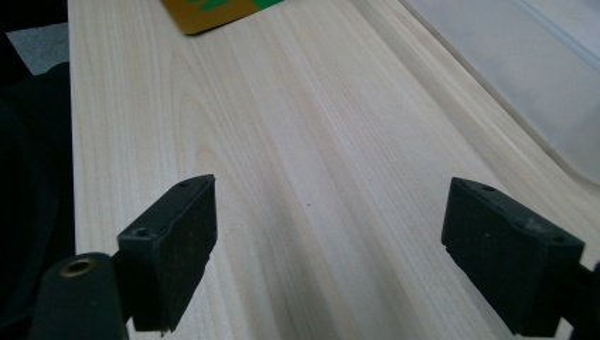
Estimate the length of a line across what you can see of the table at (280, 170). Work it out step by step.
True size: about 25.1 cm
Opposite edges: (74, 170), (562, 170)
Size in the image = 562 - 74 = 488 px
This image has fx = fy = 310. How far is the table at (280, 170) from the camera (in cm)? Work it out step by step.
Depth = focal length * true size / size in the image = 310 * 25.1 / 488 = 15.9 cm
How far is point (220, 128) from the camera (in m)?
0.17
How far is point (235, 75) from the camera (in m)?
0.19
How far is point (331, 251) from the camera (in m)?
0.14
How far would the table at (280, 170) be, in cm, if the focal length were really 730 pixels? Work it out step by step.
Depth = focal length * true size / size in the image = 730 * 25.1 / 488 = 37.5 cm
